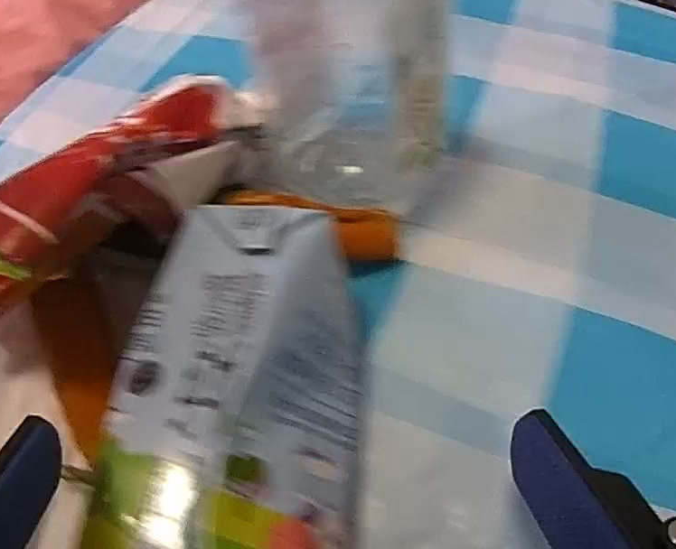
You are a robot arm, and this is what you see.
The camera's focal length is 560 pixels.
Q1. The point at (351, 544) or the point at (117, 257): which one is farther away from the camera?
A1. point at (117, 257)

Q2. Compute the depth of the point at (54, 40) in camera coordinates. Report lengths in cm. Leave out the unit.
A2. 30.7

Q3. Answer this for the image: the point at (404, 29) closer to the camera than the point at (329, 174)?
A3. yep

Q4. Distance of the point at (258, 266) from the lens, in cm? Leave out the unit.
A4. 13.8

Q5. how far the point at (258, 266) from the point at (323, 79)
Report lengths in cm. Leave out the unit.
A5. 6.2

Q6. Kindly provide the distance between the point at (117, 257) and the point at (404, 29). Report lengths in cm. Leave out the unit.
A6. 11.5

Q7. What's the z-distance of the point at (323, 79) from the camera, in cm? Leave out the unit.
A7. 15.8

